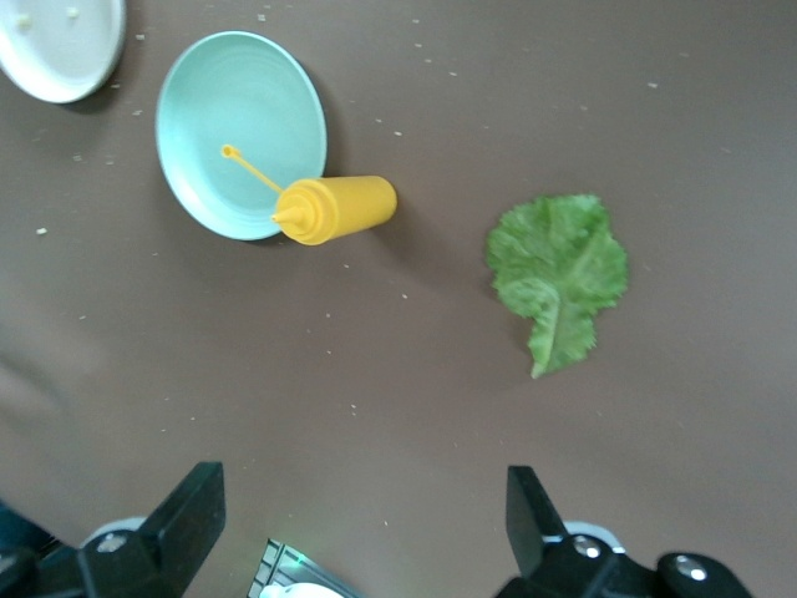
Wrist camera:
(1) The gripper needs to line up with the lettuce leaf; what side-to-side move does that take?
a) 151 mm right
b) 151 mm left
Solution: a
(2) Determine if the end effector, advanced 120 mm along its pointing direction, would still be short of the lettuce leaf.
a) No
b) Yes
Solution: b
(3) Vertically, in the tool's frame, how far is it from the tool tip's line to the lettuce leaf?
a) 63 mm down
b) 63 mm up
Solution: b
